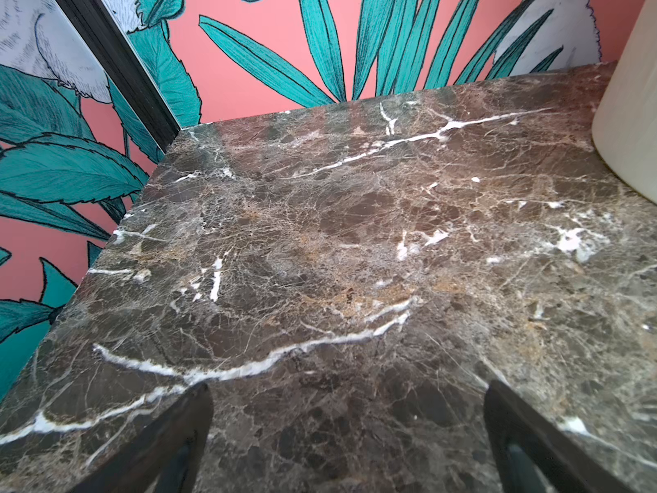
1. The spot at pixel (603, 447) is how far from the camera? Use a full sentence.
The camera sees the spot at pixel (603, 447) at a depth of 12.2 centimetres.
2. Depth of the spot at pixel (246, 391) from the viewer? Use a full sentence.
Along the camera's viewing axis, the spot at pixel (246, 391) is 17.3 centimetres out.
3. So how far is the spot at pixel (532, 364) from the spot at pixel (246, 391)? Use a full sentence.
The real-world distance between the spot at pixel (532, 364) and the spot at pixel (246, 391) is approximately 16.5 centimetres.
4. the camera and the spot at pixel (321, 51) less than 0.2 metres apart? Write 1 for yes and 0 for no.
0
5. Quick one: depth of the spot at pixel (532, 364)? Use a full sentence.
Measured from the camera, the spot at pixel (532, 364) is 14.7 centimetres away.
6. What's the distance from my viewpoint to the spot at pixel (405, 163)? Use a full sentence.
The camera is separated from the spot at pixel (405, 163) by 27.0 centimetres.
